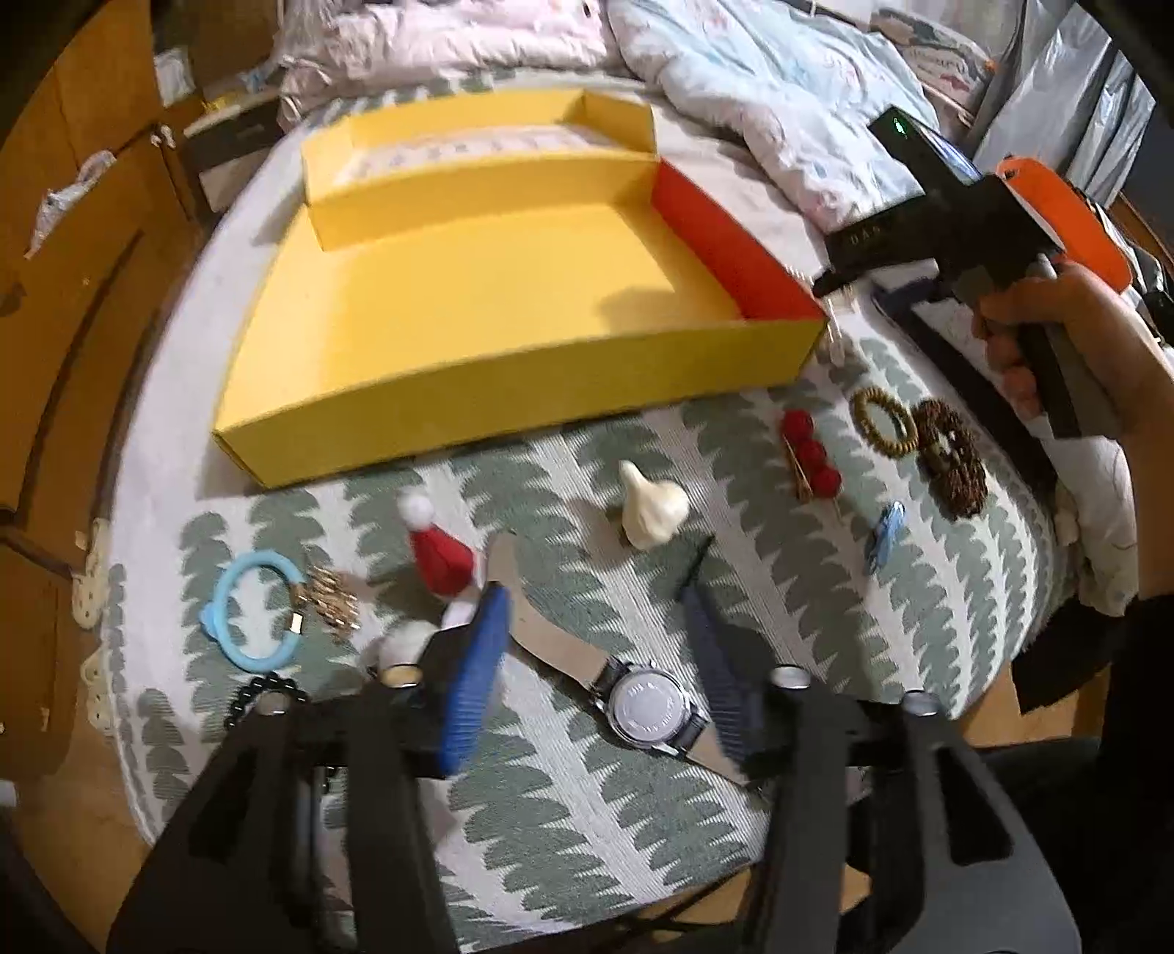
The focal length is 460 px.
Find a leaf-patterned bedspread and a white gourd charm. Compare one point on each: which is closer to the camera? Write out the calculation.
Leaf-patterned bedspread: pixel (560, 829), depth ≈ 15.5 cm
White gourd charm: pixel (654, 508), depth ≈ 20.3 cm
Depths: 15.5 < 20.3
Closer to the camera: leaf-patterned bedspread
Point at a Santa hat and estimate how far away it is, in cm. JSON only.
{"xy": [446, 561], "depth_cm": 17.5}
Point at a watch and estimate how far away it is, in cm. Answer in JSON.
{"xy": [650, 710], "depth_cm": 18.7}
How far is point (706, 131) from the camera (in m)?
0.525
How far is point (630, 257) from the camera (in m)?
0.322
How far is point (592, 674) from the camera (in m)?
0.189
